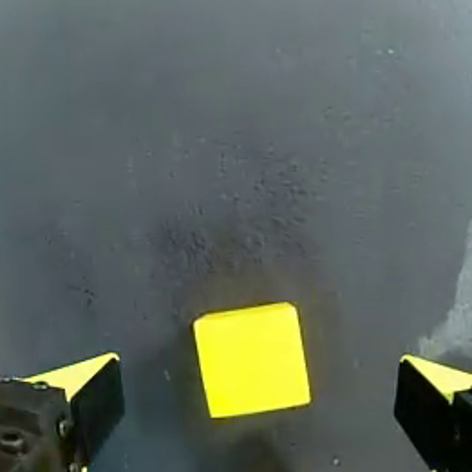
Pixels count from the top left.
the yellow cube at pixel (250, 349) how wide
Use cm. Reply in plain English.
My estimate is 3.0 cm.
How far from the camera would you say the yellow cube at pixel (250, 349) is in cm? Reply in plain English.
The camera is 10.6 cm from the yellow cube at pixel (250, 349).
